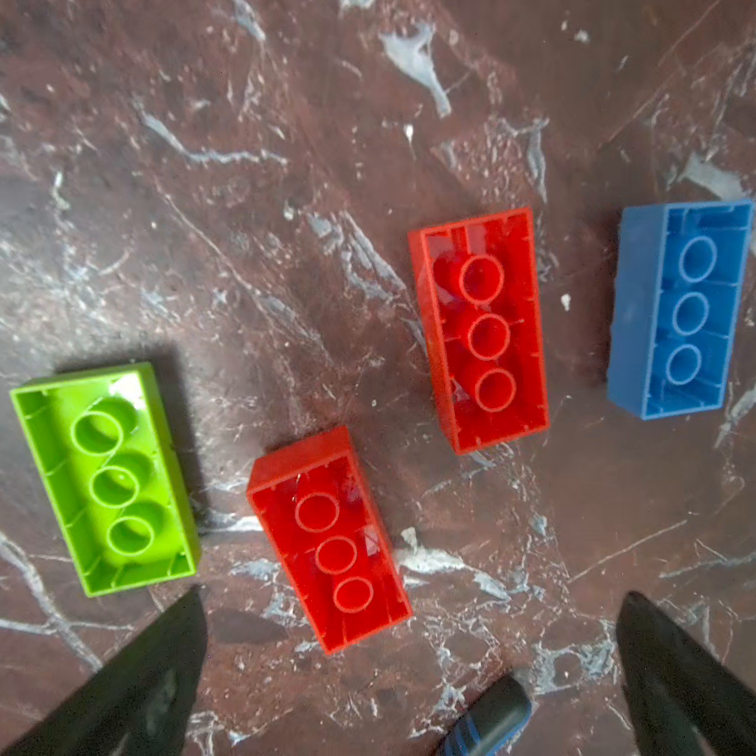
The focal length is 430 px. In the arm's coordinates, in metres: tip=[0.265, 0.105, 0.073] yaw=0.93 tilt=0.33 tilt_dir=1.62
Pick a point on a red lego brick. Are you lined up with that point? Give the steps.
Red lego brick: at (308, 492)
Spot straight below the gripper: (375, 495)
Error right in the image ≈ -0.022 m
Error up in the image ≈ 0.007 m
Image right, in the arm's axes = (cos(yaw), sin(yaw)) = (cos(0.93), sin(0.93)) = (0.598, 0.802)
Image up, in the arm's axes = (-sin(yaw), cos(yaw)) = (-0.802, 0.598)
Move = error right * image right + error up * image up = -0.022 * (0.598, 0.802) + 0.007 * (-0.802, 0.598) = (-0.019, -0.013) m
New position = tip + move = (0.265, 0.105) + (-0.019, -0.013) = (0.246, 0.092) m
Length of the move = sqrt((-0.019)^2 + (-0.013)^2) = 0.023 m
Lined up (within 0.02 m)? 0.023 >= 0.02, so no
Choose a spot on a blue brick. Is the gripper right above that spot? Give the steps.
Blue brick: at (681, 245)
Spot straight below the gripper: (375, 495)
Error right in the image ≈ 0.095 m
Error up in the image ≈ 0.076 m
Image right, in the arm's axes = (cos(yaw), sin(yaw)) = (cos(0.93), sin(0.93)) = (0.598, 0.802)
Image up, in the arm's axes = (-sin(yaw), cos(yaw)) = (-0.802, 0.598)
Move = error right * image right + error up * image up = 0.095 * (0.598, 0.802) + 0.076 * (-0.802, 0.598) = (-0.004, 0.122) m
New position = tip + move = (0.265, 0.105) + (-0.004, 0.122) = (0.261, 0.227) m
Length of the move = sqrt((-0.004)^2 + 0.122^2) = 0.122 m
Lined up (within 0.02 m)? 0.122 >= 0.02, so no
